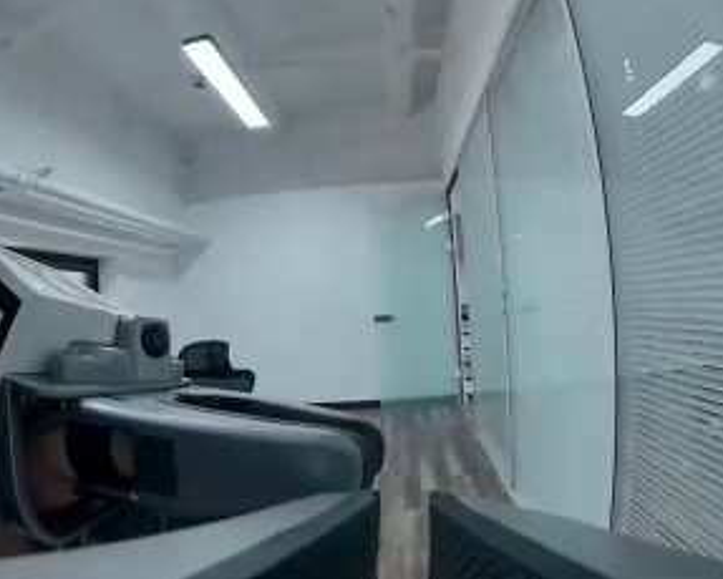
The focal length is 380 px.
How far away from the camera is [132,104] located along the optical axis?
13.835ft

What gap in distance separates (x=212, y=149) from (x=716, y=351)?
5.813 meters

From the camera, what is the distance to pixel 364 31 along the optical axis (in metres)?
3.523

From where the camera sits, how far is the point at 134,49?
3384 mm

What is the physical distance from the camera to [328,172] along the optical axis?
4.936 m

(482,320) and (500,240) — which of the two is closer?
(500,240)

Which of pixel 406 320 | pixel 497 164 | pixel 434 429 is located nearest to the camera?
pixel 497 164

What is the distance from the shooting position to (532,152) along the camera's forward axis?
5.011ft

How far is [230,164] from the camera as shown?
512.4 cm

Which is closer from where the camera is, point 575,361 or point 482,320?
point 575,361

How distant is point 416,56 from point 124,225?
372.0 cm

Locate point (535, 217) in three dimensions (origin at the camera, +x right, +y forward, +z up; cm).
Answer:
(76.6, 155.6, 32.8)

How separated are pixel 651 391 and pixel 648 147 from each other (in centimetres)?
60.9

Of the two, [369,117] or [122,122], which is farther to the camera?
[369,117]

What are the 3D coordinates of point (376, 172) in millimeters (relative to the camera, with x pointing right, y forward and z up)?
(177, 4846, 1532)

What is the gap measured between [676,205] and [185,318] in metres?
5.346

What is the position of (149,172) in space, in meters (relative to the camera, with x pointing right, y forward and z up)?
(-2.775, 4.636, 1.521)

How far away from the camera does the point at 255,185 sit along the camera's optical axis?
5.059 m

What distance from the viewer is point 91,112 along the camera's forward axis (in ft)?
11.938

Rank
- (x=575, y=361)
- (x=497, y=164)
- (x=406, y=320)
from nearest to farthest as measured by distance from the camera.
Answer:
(x=575, y=361), (x=497, y=164), (x=406, y=320)

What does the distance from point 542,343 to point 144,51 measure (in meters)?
4.576

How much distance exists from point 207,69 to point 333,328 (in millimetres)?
3227

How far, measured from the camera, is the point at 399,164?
480.9cm
